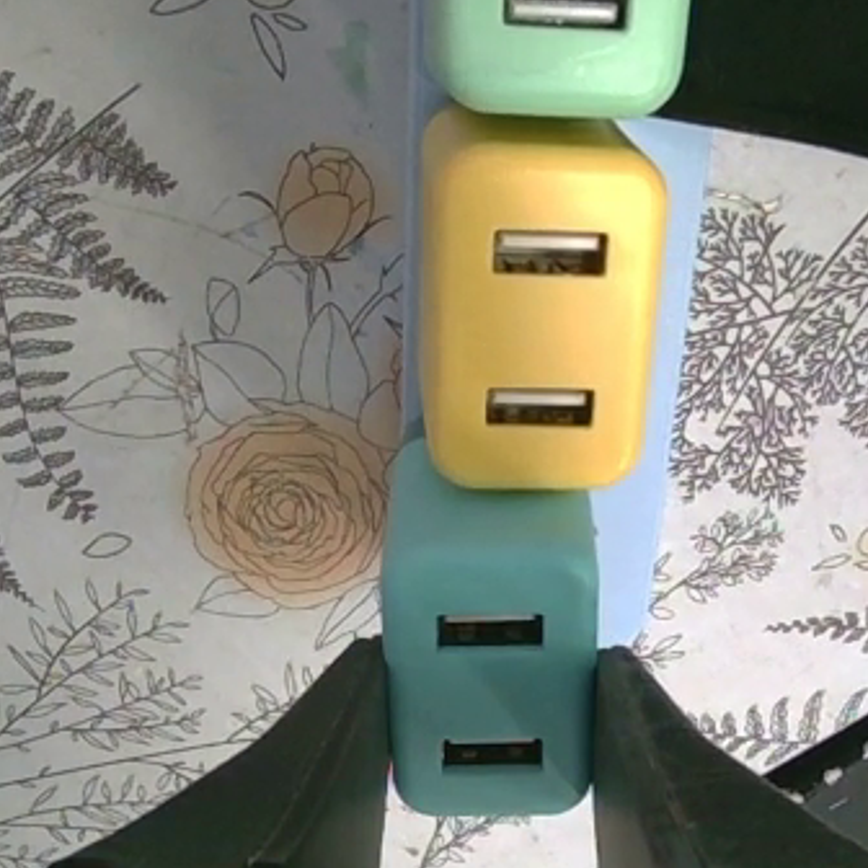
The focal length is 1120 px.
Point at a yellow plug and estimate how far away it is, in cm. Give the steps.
Location: (541, 187)
Endpoints: (422, 297), (657, 301)
Span in pixels = sqrt((657 - 422)**2 + (301 - 297)**2) = 235 px
Physical span ~ 2.6 cm
Depth = focal length * physical span / span in pixels = 1120 * 2.6 / 235 = 12.4 cm
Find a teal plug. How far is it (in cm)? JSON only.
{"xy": [486, 548], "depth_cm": 12.6}
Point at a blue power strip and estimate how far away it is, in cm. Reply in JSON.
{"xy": [631, 517], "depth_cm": 18.6}
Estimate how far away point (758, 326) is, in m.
0.204
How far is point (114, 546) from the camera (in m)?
0.211
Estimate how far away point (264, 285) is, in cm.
19.2
